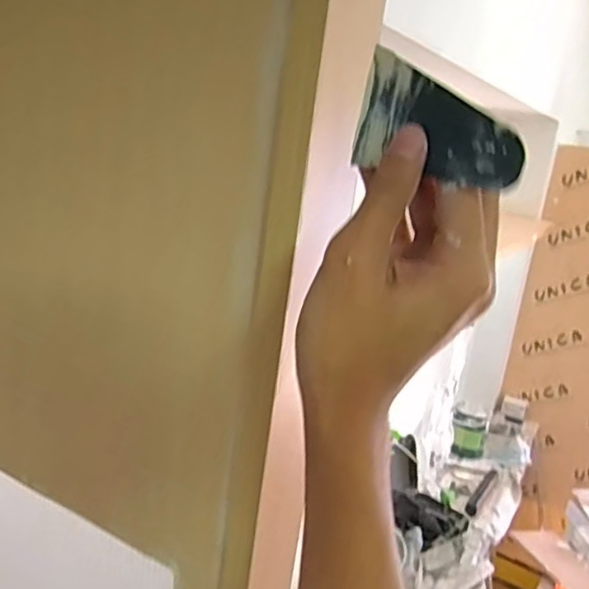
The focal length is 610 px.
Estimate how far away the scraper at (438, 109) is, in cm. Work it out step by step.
Endpoints: (359, 118), (526, 155)
Physical size: about 7.2 cm
Size in pixels = sqrt((526 - 359)^2 + (155 - 118)^2) = 171 px
Distance = focal length * physical size / size in pixels = 610 * 7.2 / 171 = 25.7 cm
